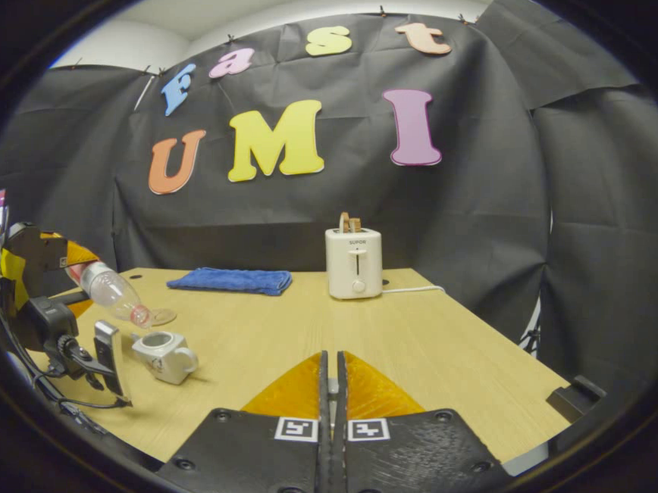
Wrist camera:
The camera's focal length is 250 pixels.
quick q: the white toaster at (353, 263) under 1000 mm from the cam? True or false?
true
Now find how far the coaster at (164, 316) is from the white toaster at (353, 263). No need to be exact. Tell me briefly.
The distance from the white toaster at (353, 263) to the coaster at (164, 316) is 454 mm.
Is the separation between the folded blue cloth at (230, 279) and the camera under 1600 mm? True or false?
true
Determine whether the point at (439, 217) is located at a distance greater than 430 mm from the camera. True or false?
true
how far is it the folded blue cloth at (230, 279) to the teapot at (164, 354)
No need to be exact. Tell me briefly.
From the folded blue cloth at (230, 279) to the teapot at (164, 354) it is 490 mm.
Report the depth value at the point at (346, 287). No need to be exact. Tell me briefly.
From where the picture was taken, the point at (346, 287) is about 570 mm away.
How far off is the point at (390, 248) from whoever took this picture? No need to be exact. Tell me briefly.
The z-distance from the camera to the point at (390, 248) is 804 mm.
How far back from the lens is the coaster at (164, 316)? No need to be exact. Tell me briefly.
Along the camera's viewing axis, the coaster at (164, 316) is 437 mm out.
